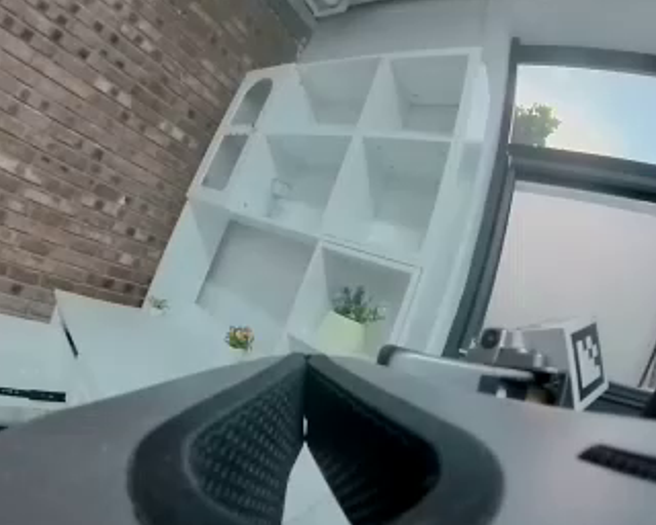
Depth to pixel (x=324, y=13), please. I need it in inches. 54 in.
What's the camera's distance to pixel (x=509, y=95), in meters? 1.14 m.
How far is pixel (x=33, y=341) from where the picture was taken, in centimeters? 76 cm.
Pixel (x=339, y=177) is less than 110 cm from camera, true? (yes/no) Yes.
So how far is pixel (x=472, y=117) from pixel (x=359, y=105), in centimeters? 55 cm.
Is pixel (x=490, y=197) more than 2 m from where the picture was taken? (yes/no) No.
